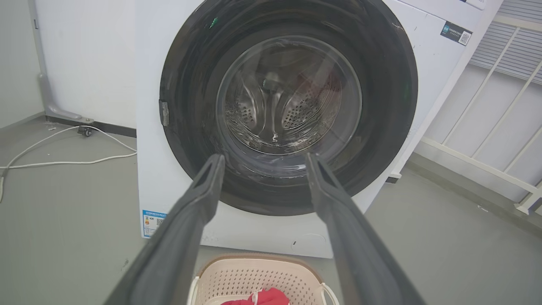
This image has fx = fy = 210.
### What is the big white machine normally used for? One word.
Washing

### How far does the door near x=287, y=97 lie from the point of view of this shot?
That's 47.9cm.

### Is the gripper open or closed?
The gripper is open.

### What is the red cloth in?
The red cloth is in the basket.

